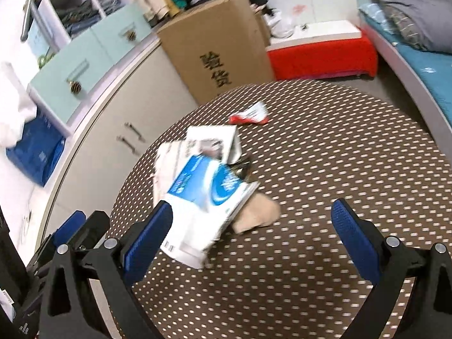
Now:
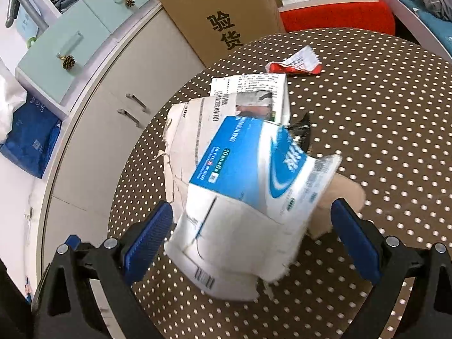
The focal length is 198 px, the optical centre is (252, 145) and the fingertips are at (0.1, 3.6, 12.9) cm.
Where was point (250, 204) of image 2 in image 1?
[198, 207]
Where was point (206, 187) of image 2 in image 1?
[175, 195]
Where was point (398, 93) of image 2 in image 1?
[325, 136]
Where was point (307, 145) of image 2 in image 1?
[244, 175]
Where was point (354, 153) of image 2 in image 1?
[280, 181]
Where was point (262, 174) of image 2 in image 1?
[206, 190]
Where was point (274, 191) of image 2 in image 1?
[214, 202]
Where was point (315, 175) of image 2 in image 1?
[240, 193]
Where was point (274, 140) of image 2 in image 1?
[216, 171]
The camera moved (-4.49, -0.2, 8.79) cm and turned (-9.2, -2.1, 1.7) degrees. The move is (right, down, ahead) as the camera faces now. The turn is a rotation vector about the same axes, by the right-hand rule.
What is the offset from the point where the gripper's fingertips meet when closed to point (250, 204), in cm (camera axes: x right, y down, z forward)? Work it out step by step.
Match in image 1: (198, 207)
Lens distortion: too large to triangulate
Depth by eye ≈ 10.5 cm
Right of the camera = (x − centre x) × depth ÷ focal length = (250 − 252) × 10.5 ÷ 198 = -0.1 cm
Down from the camera = (y − centre y) × depth ÷ focal length = (204 − 145) × 10.5 ÷ 198 = 3.1 cm
From the fingertips = (right, down, depth) − fingertips = (-0.1, 3.1, 10.5) − (0.1, 3.6, 12.9) = (-0.2, -0.5, -2.4) cm
Is that point where the fingertips would close? maybe
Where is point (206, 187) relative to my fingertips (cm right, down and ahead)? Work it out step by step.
Match in image 1: (175, 195)
Lens distortion: too large to triangulate
Depth by eye ≈ 11.5 cm
Right of the camera ≈ -2.8 cm
Down from the camera ≈ 2.6 cm
From the fingertips = (right, down, depth) − fingertips = (-2.8, 2.6, 11.5) − (0.1, 3.6, 12.9) = (-2.9, -1.0, -1.4) cm
Is that point where the fingertips would close? maybe
